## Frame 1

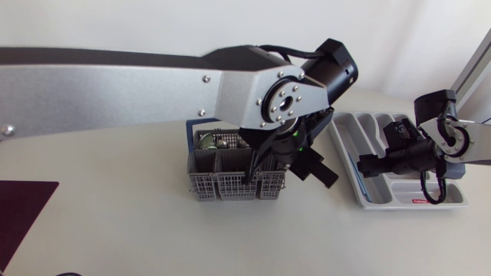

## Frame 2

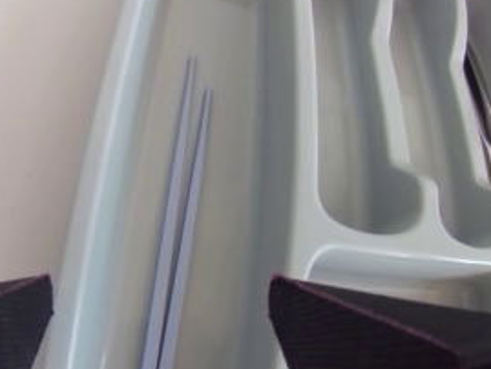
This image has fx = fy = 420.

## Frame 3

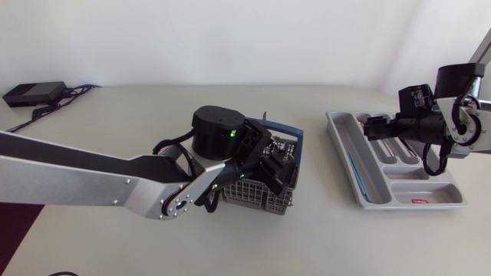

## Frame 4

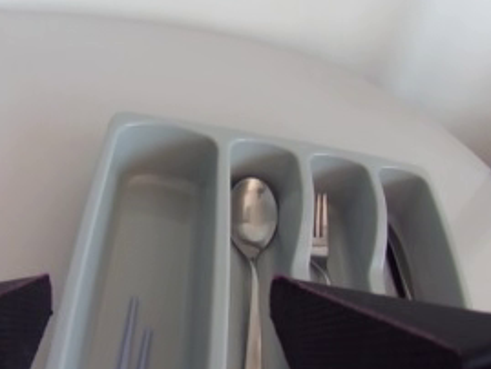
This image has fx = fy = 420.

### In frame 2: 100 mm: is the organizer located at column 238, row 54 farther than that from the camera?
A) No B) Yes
B

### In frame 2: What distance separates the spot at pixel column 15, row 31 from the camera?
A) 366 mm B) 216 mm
B

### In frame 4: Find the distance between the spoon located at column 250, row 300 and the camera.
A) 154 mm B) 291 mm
B

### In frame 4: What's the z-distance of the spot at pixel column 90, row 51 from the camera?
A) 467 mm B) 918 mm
A

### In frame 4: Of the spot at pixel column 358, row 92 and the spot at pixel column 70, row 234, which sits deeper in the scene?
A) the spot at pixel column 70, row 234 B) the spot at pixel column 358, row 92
B

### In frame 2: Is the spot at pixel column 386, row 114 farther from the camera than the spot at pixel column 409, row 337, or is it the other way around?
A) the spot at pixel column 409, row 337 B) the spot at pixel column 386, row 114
B

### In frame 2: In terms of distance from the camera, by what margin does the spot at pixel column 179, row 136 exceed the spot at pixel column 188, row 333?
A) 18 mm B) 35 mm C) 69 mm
B

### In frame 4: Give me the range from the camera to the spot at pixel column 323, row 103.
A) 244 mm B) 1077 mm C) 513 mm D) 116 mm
C

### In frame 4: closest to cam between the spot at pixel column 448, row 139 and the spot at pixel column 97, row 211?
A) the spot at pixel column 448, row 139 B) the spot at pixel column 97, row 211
B

